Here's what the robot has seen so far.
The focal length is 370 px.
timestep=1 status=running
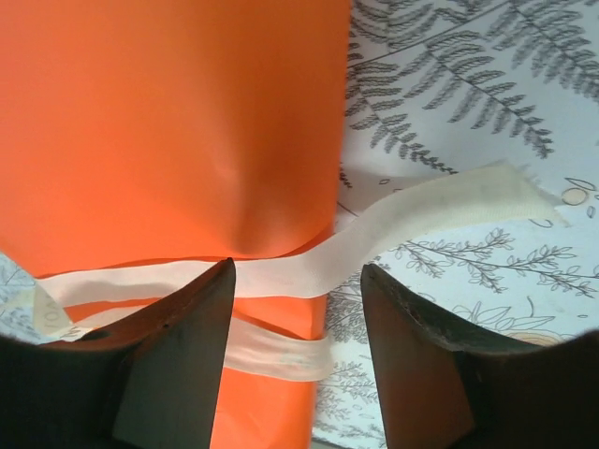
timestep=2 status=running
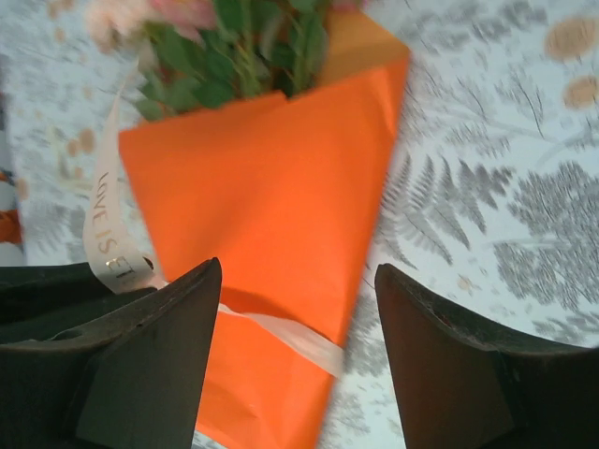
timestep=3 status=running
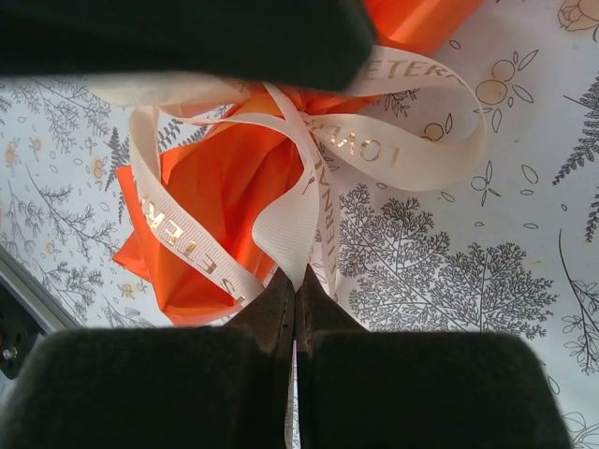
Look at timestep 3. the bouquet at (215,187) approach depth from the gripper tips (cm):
2.8
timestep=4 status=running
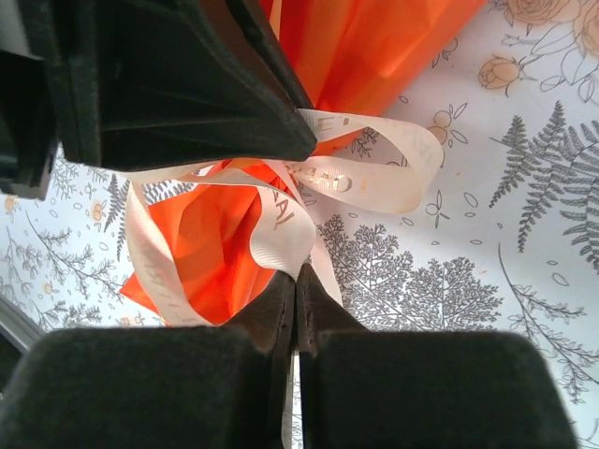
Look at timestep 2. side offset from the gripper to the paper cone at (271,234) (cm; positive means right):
-2.7
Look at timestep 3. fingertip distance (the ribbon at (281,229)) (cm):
3.7
